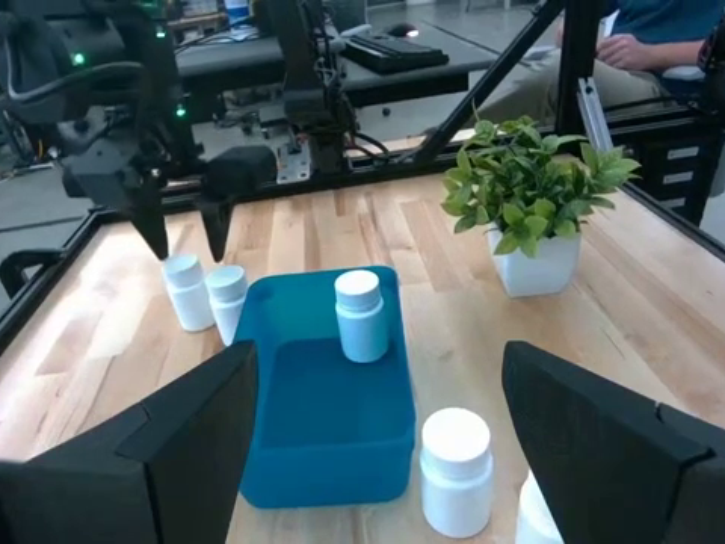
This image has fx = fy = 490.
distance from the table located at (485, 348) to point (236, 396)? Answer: 30.8 cm.
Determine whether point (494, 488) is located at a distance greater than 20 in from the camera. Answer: No.
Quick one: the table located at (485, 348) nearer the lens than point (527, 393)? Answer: No.
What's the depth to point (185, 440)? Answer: 6.6 cm.
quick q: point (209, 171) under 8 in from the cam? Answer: No.
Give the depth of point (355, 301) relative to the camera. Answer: 36.7 cm.
